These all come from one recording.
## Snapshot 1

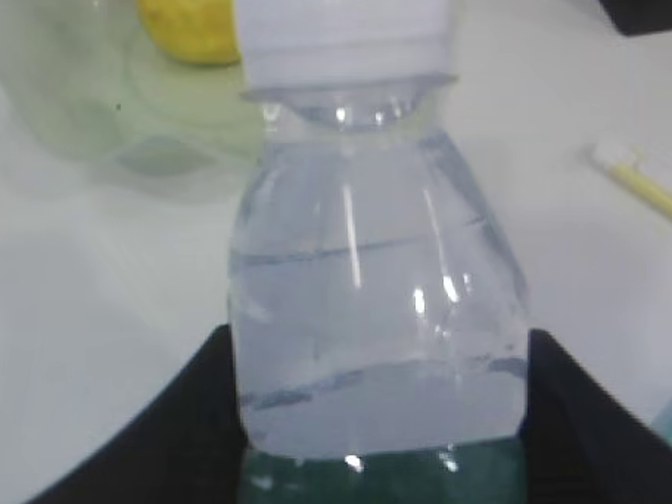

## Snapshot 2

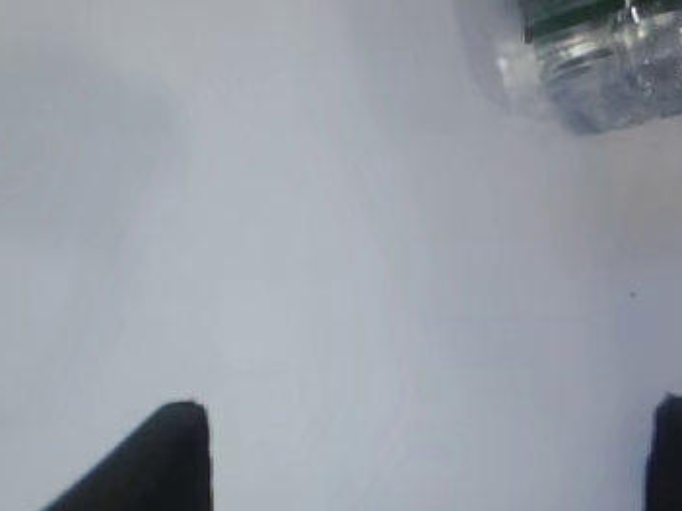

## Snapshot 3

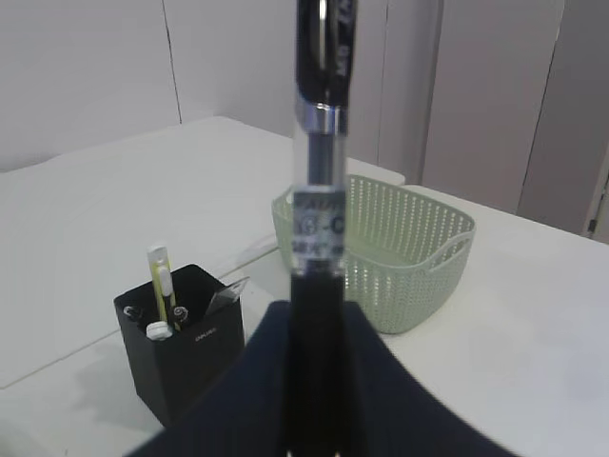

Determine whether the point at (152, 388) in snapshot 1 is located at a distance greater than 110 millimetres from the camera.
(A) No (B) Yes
B
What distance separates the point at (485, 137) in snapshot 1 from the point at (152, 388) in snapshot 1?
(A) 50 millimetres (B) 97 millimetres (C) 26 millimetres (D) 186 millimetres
D
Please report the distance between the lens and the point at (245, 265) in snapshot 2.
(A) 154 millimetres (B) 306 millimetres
B
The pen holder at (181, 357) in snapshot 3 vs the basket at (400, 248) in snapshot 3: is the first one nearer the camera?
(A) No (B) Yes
B
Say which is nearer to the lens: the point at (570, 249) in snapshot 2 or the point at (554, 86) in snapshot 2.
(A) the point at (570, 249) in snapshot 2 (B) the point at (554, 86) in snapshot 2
B
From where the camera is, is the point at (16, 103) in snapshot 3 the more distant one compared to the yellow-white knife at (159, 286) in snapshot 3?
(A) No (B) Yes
B
